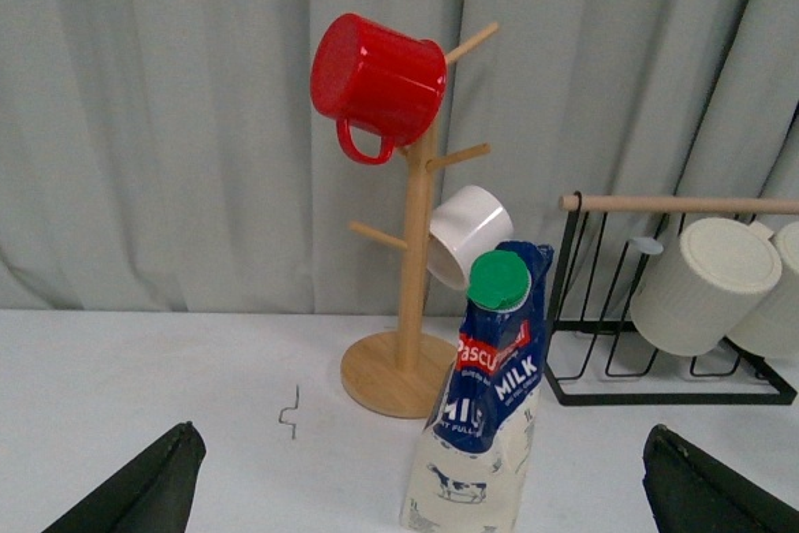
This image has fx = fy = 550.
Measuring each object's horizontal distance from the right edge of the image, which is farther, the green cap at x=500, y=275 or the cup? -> the cup
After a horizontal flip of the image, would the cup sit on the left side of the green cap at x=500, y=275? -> no
